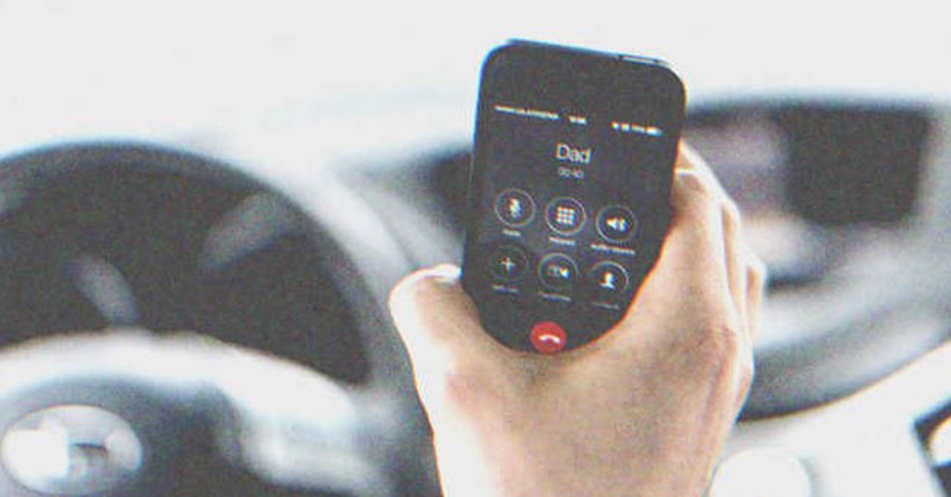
distance camera to the smartphone = 56.6 cm
the surface at (227, 8) depth from viewpoint = 67.1 cm
distance from camera to the surface at (863, 418) = 73.8 cm
